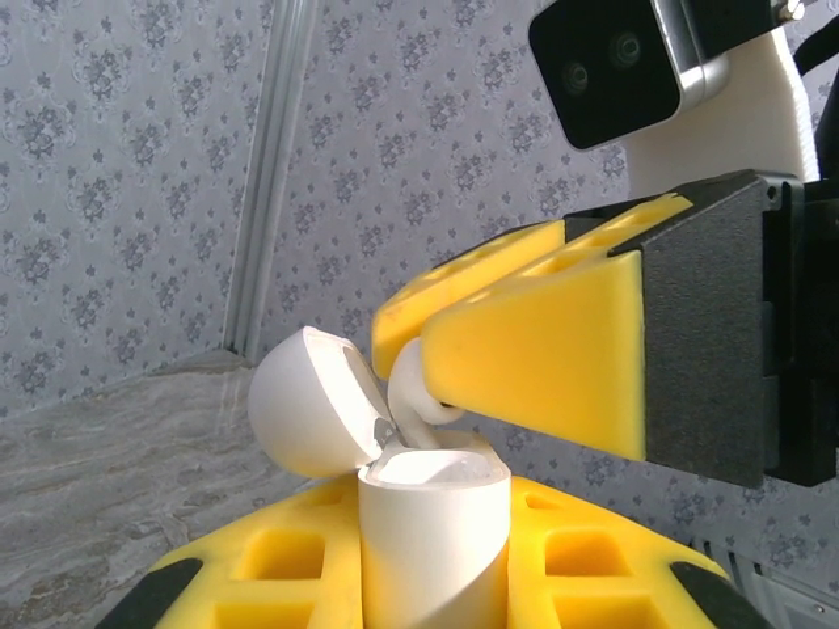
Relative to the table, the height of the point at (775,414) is 13.4 inches.
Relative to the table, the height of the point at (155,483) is 0.0 inches.
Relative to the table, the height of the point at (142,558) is 0.0 inches.
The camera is 14.5 inches above the table.
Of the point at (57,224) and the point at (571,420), the point at (57,224) is lower.
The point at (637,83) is 15.6 inches above the table.
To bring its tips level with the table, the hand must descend 12.2 inches.
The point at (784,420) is 13.3 inches above the table.
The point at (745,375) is 13.7 inches above the table.
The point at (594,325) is 13.8 inches above the table.
